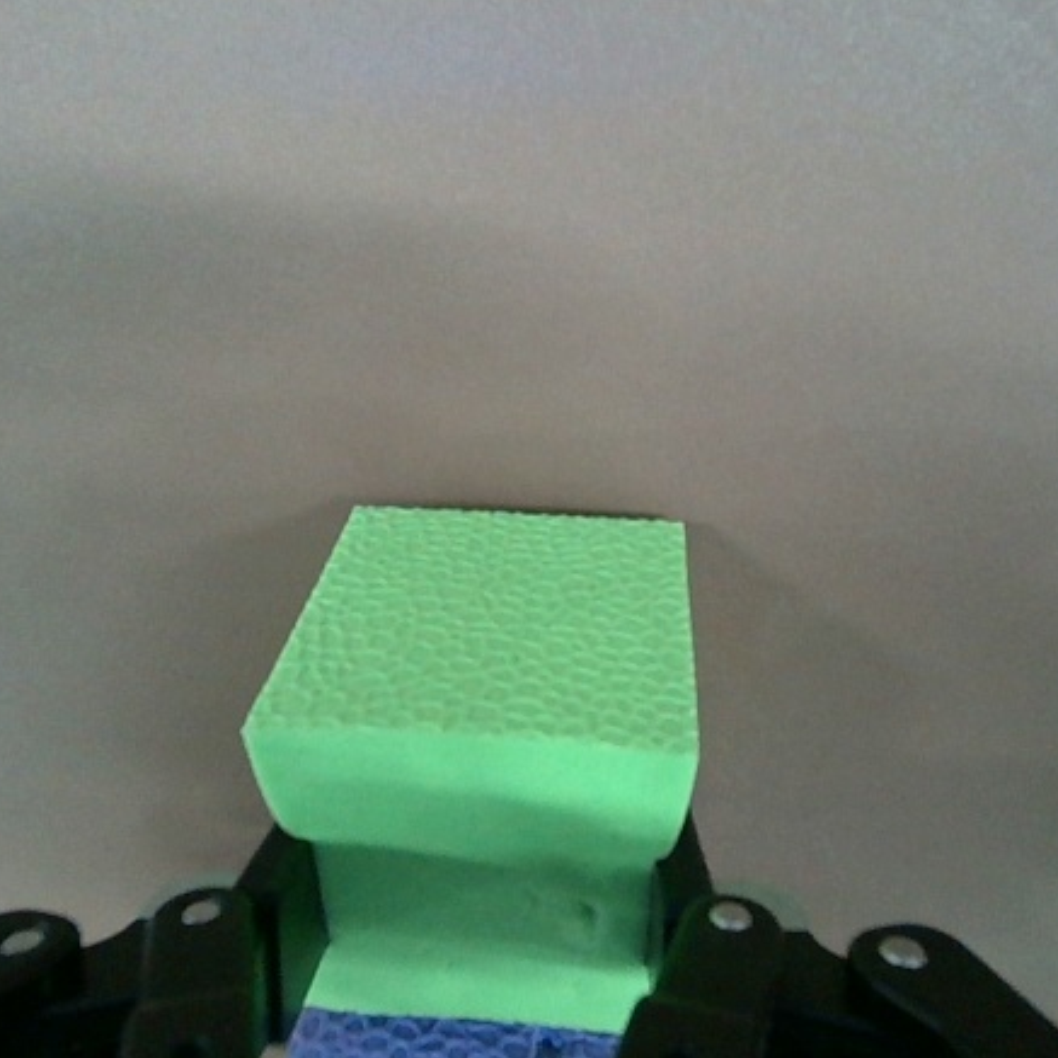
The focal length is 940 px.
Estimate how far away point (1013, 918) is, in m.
0.198
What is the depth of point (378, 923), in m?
0.133
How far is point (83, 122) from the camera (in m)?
0.154
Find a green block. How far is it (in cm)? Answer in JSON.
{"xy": [475, 715], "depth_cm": 11.6}
